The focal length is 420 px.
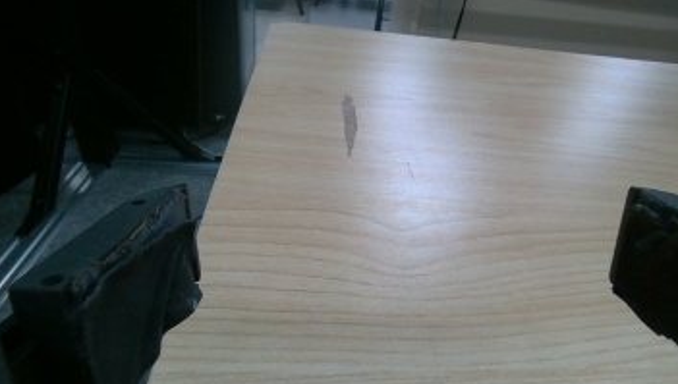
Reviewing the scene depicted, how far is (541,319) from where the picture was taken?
0.528ft

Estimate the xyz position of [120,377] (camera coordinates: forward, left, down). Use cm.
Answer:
(6.5, 3.3, 2.8)

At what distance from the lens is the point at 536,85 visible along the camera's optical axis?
0.390m

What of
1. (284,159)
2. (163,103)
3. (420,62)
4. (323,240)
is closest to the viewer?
(323,240)

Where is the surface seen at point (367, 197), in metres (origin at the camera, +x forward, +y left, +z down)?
(0.217, -0.015, 0.003)

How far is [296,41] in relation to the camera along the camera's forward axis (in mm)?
418

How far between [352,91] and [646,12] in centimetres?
159.9

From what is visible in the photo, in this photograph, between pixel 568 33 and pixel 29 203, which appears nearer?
pixel 29 203

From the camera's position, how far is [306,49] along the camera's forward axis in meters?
0.403

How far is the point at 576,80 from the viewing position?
418 mm

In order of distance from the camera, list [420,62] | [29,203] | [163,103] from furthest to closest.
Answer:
[163,103] → [29,203] → [420,62]

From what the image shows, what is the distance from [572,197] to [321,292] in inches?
6.43

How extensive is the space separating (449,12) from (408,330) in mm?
1489

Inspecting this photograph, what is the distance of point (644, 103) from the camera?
15.05 inches

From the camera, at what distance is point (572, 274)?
0.602 feet

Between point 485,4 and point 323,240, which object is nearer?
point 323,240

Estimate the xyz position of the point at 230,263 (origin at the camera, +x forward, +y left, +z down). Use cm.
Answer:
(17.1, 4.3, 2.9)

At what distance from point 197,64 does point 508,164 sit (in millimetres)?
1162

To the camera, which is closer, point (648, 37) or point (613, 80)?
point (613, 80)

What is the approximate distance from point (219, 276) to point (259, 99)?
6.62 inches

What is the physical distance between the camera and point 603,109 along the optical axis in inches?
14.10

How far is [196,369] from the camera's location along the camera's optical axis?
133 mm

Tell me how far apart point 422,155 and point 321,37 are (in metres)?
0.240
